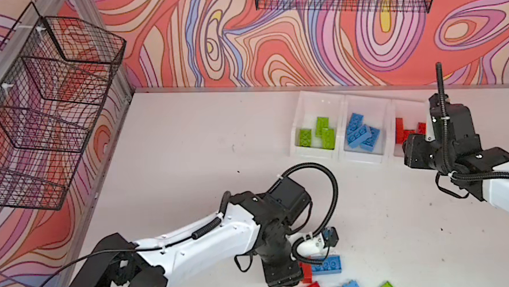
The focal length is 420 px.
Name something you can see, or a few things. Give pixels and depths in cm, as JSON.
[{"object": "green lego", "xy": [328, 136], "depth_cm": 111.2}, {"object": "green lego", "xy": [324, 131], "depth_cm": 111.8}]
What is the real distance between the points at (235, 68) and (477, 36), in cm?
68.8
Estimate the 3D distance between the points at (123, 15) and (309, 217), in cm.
73.4
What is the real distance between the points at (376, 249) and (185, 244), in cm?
52.0
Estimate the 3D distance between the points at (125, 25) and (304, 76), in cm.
50.5
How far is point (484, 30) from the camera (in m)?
1.151
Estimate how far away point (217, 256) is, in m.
0.565
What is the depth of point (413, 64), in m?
1.230
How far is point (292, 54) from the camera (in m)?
1.200
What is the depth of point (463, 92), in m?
1.273
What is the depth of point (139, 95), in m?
1.242
